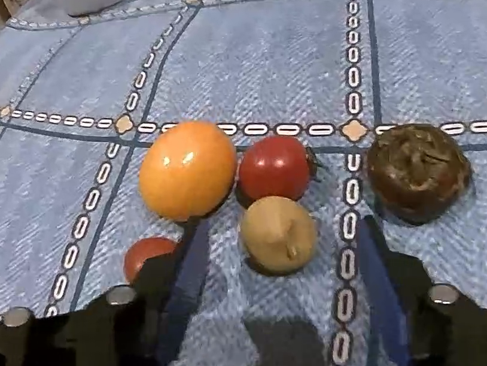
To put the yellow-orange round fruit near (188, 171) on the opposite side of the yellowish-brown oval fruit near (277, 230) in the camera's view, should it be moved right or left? right
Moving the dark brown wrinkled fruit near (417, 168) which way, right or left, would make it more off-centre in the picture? right
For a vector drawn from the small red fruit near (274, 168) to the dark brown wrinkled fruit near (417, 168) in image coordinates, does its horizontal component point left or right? right
